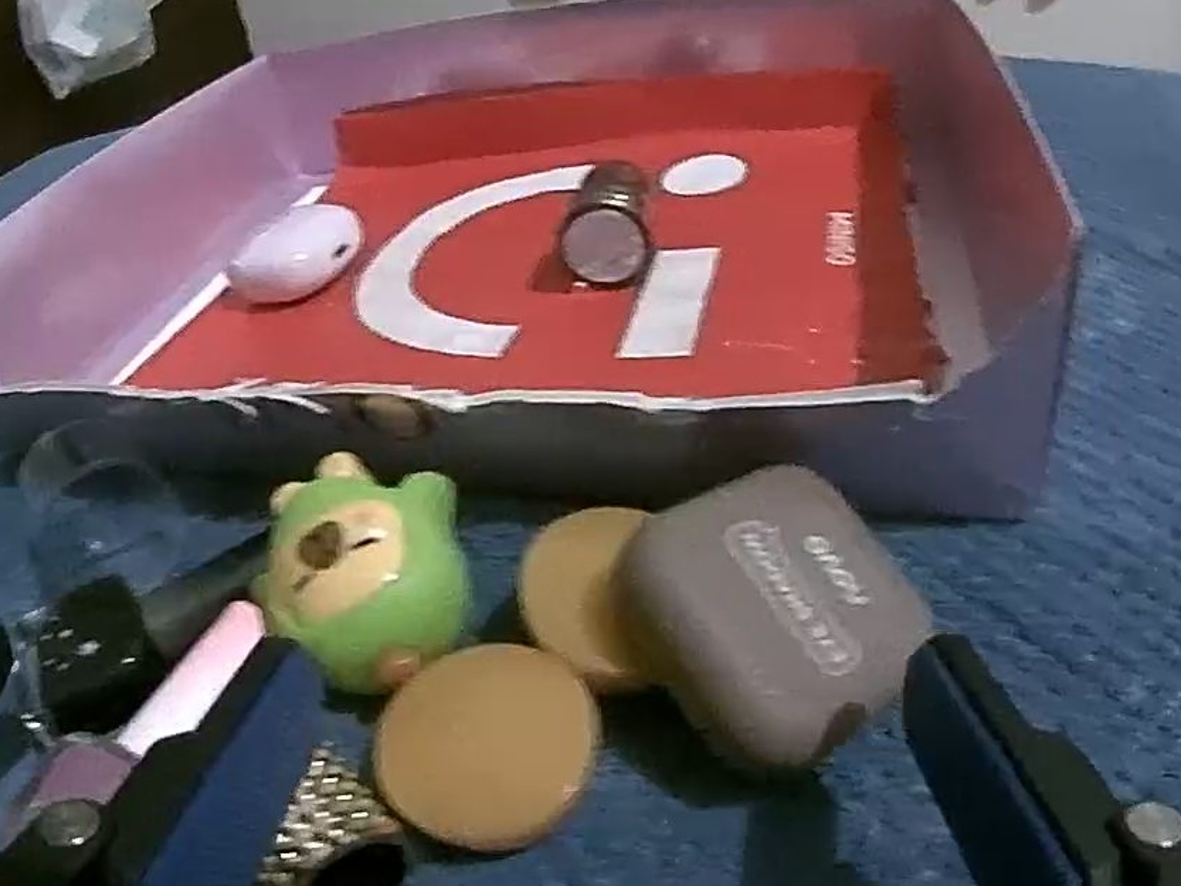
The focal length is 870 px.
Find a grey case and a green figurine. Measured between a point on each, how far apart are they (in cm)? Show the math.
Grey case: at (784, 623), depth ~ 13.2 cm
Green figurine: at (366, 566), depth ~ 15.1 cm
Offset across the image ~ 7.2 cm
Depth offset = 15.1 - 13.2 = 1.9 cm
Distance = sqrt(offset across the image**2 + depth offset**2) = sqrt(7.2**2 + 1.9**2) = 7.4 cm
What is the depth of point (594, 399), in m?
0.164
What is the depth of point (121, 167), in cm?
30.2
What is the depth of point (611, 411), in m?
0.165
